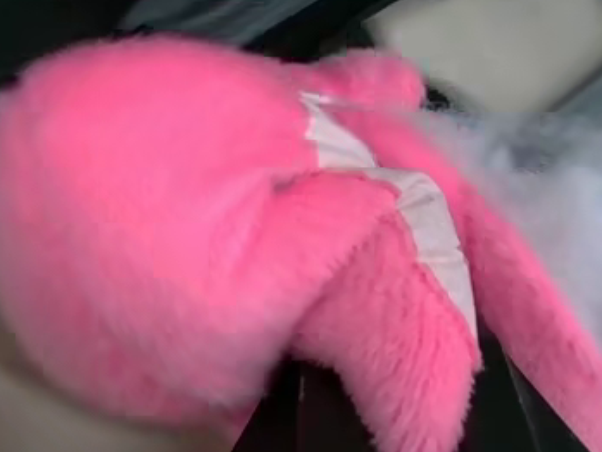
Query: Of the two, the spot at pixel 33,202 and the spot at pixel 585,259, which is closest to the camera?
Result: spot at pixel 33,202
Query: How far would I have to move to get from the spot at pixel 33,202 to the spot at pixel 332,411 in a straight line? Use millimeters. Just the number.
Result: 40
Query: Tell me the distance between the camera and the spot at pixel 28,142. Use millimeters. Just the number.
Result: 76
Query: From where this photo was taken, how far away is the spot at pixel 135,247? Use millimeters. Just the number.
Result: 71
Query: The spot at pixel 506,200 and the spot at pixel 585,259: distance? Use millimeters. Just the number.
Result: 15
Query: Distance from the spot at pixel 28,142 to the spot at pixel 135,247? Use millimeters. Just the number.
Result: 18
